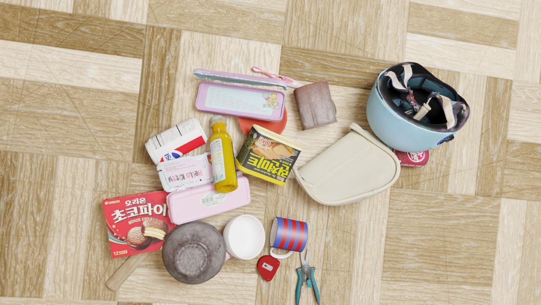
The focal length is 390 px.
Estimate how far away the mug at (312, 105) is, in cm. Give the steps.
Endpoints: (310, 83), (321, 126)
Physical size ~ 11.0 cm
Size in pixels = sqrt((321 - 310)**2 + (126 - 83)**2) = 44 px
Depth = focal length * physical size / size in pixels = 390 * 11.0 / 44 = 97.5 cm
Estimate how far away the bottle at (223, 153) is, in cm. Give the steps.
Endpoints: (217, 115), (226, 192)
Physical size ~ 18.1 cm
Size in pixels = sqrt((226 - 217)**2 + (192 - 115)**2) = 78 px
Depth = focal length * physical size / size in pixels = 390 * 18.1 / 78 = 90.5 cm
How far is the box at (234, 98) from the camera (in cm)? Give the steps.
Endpoints: (198, 89), (284, 102)
Physical size ~ 20.0 cm
Size in pixels = sqrt((284 - 198)**2 + (102 - 89)**2) = 87 px
Depth = focal length * physical size / size in pixels = 390 * 20.0 / 87 = 89.7 cm
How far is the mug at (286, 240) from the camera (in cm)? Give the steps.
Endpoints: (282, 217), (282, 258)
Physical size ~ 10.2 cm
Size in pixels = 258 - 217 = 41 px
Depth = focal length * physical size / size in pixels = 390 * 10.2 / 41 = 97.0 cm
